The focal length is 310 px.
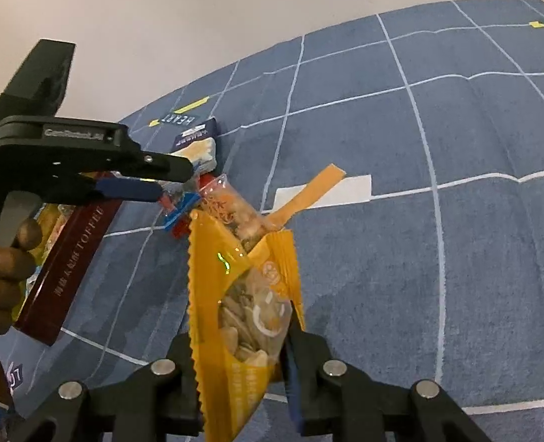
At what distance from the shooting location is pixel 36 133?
0.402 ft

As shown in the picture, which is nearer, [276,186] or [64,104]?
[276,186]

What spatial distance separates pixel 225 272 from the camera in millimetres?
88

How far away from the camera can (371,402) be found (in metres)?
0.064

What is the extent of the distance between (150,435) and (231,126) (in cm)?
33.6

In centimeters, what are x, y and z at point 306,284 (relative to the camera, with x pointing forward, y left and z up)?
(17.7, -2.1, -3.7)

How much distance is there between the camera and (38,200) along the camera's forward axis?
0.511 ft

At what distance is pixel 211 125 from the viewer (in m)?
0.336

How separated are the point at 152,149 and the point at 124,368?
1.084ft

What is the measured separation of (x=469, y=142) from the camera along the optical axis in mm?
178

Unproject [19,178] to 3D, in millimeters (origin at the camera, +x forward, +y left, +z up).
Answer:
(134, 146, 26)

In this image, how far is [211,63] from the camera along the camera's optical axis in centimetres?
51.7

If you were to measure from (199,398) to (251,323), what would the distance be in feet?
0.090

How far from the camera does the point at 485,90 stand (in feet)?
0.647

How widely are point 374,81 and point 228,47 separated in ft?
1.066

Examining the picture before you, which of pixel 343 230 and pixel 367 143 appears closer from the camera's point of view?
pixel 343 230

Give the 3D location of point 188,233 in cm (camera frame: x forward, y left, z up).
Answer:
(25.8, 7.2, -1.1)

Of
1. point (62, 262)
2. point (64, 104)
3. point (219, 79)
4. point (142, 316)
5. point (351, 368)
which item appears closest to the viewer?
point (351, 368)

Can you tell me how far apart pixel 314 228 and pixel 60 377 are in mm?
276

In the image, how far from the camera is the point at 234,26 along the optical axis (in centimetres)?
44.9

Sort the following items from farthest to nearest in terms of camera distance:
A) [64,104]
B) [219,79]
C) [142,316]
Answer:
[64,104], [219,79], [142,316]

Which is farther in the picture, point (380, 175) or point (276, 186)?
point (276, 186)

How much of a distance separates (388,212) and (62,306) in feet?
1.099
